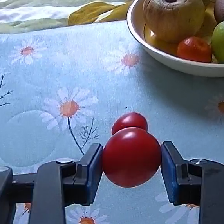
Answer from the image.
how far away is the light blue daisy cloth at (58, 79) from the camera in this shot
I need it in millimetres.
It's about 340 millimetres away.
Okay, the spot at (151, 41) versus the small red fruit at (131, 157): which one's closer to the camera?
It's the small red fruit at (131, 157).
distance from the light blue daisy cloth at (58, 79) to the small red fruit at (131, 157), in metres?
It's about 0.222 metres.
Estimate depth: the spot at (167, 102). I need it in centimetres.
Estimated at 29.6 centimetres.
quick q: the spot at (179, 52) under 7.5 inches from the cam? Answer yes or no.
No
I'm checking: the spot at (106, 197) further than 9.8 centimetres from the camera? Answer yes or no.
Yes
